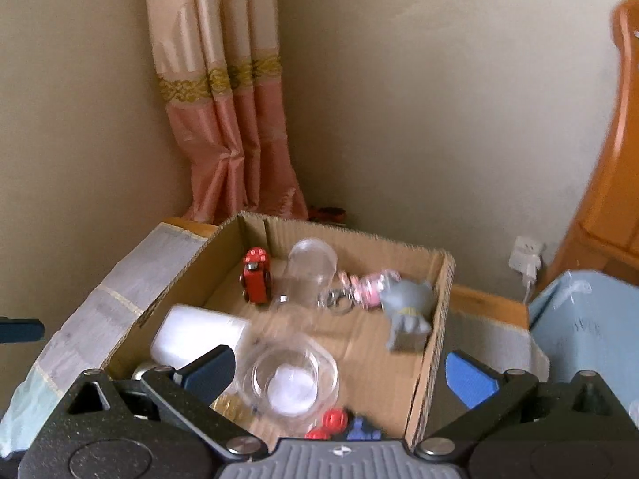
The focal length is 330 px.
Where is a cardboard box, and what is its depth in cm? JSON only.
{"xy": [386, 386], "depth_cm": 28.5}
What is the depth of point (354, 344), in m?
0.320
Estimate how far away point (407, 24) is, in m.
0.568
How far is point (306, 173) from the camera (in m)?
0.940
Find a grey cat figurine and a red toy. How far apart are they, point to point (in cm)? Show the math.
Grey cat figurine: pixel (408, 302), depth ≈ 30.3 cm
Red toy: pixel (256, 280), depth ≈ 32.0 cm
Difference in the image plane ≈ 14.9 cm
Depth difference = 32.0 − 30.3 = 1.7 cm
Distance = √(difference in the image plane² + depth difference²) = √(14.9² + 1.7²) = 15.0 cm
